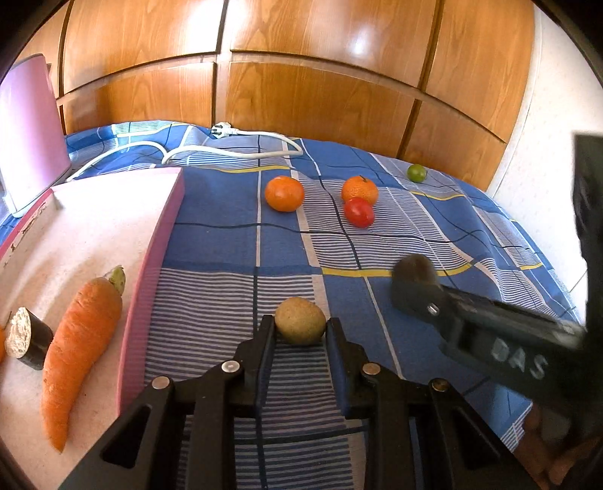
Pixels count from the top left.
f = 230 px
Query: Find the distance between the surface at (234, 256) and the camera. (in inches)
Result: approximately 6.3 in
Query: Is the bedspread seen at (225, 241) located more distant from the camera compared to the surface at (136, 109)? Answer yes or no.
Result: no
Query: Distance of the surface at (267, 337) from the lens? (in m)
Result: approximately 0.100 m
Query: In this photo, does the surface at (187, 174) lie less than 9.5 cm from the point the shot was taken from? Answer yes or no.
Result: no
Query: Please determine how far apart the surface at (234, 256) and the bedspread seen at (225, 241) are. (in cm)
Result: approximately 1.8 cm
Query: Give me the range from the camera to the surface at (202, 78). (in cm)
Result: approximately 28.0 cm
